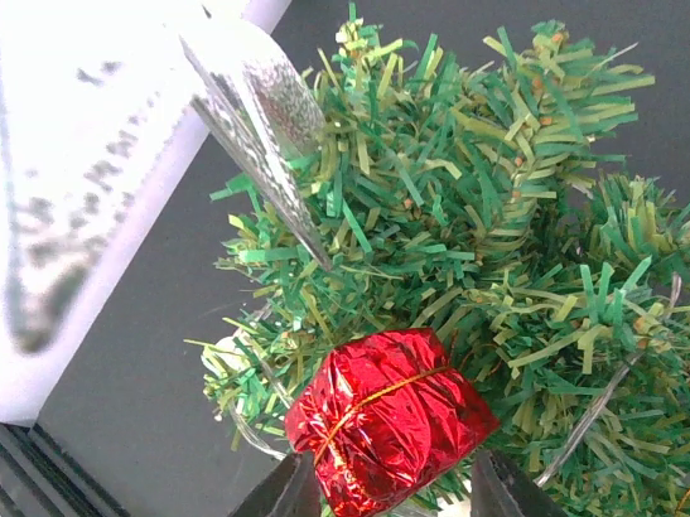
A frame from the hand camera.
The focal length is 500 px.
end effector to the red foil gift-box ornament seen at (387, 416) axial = 0.011 metres
